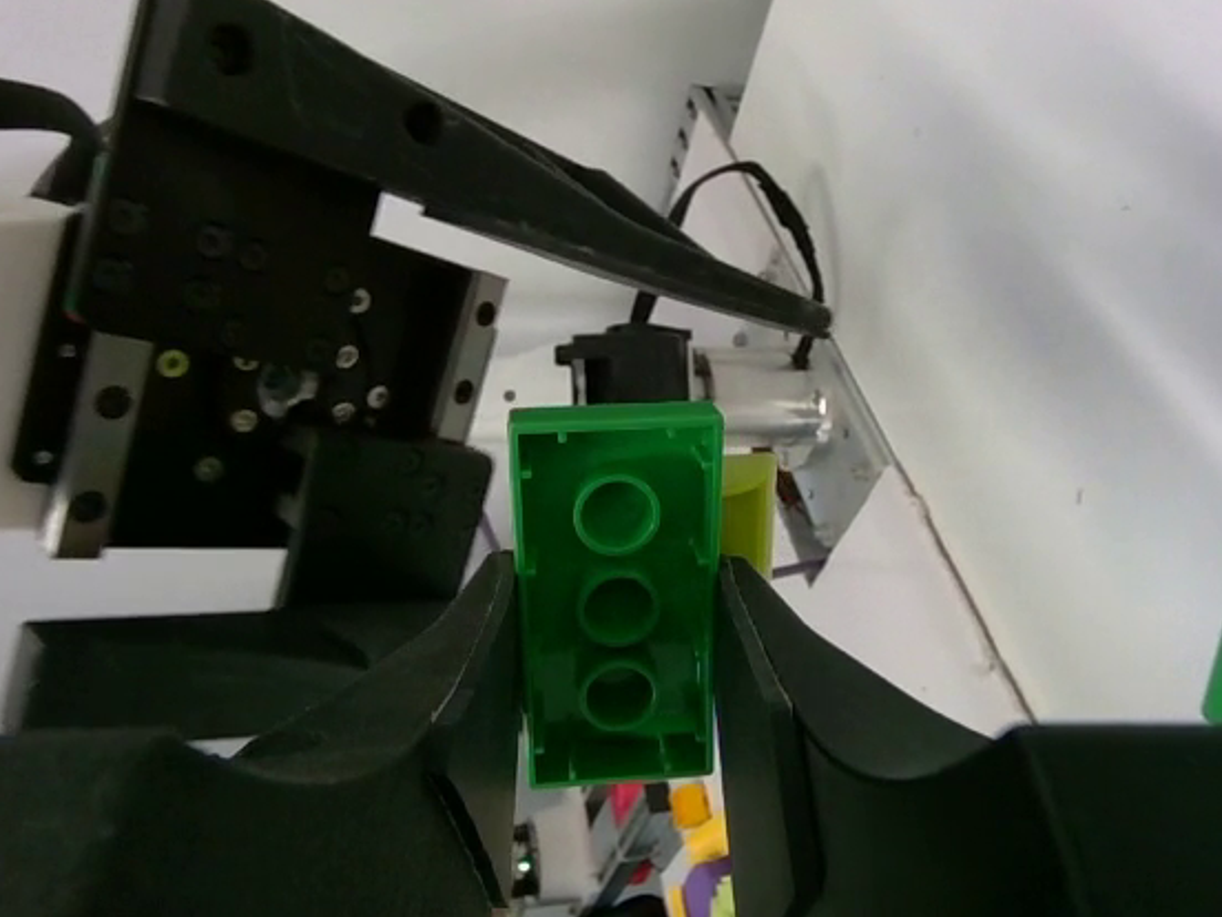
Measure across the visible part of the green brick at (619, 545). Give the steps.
Physical size ≈ 5.9 cm
Opposite edges: (615, 406), (628, 777)
Size in pixels = √((628 − 615)² + (777 − 406)²) = 371 px
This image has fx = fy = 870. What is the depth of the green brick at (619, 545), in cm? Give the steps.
Depth = focal length × physical size / size in pixels = 870 × 5.9 / 371 = 13.8 cm
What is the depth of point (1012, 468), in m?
0.407
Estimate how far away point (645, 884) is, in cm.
120.0
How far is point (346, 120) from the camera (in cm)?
14.7
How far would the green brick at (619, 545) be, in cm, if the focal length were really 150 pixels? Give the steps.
Depth = focal length × physical size / size in pixels = 150 × 5.9 / 371 = 2.4 cm
